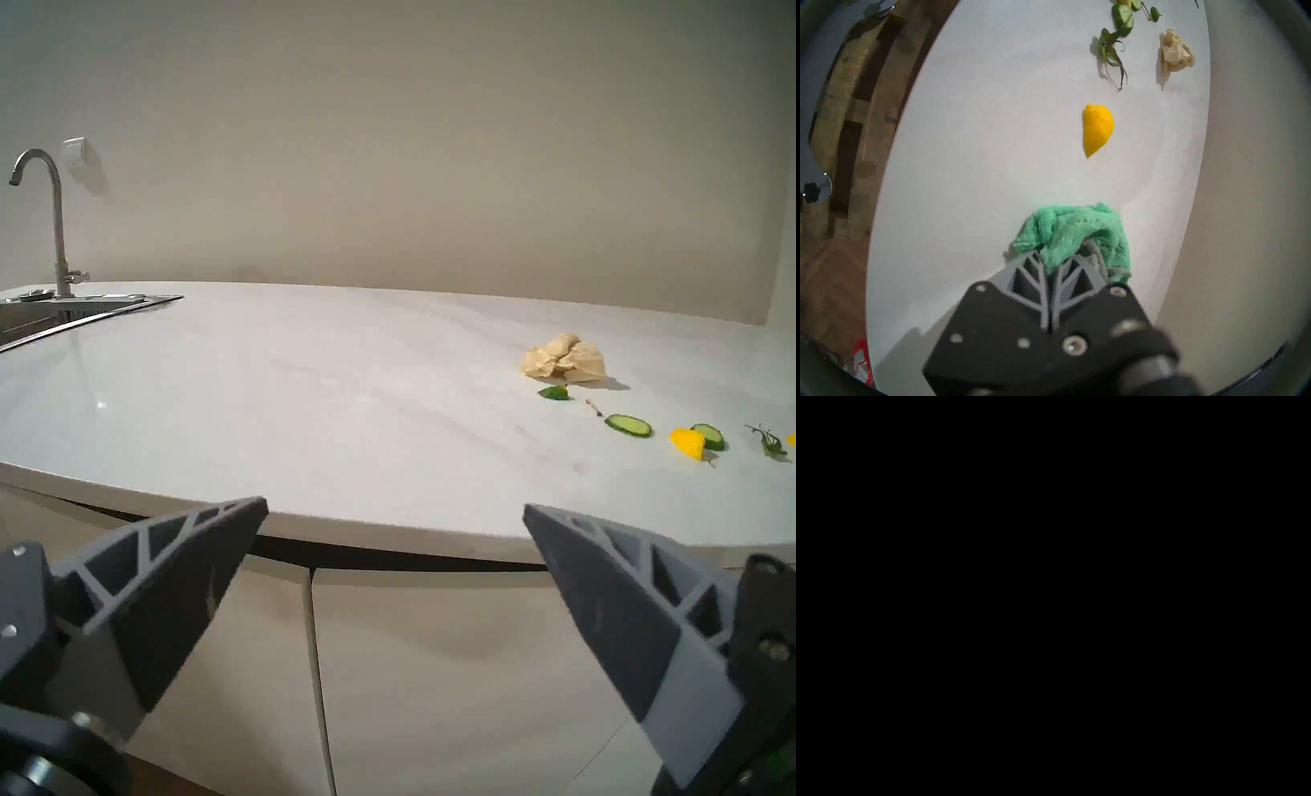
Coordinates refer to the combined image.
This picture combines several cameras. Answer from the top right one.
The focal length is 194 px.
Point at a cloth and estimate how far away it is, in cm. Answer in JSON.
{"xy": [1072, 231], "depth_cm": 9.8}
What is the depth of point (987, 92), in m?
0.08
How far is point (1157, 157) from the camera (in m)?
0.26
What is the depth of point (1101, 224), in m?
0.10
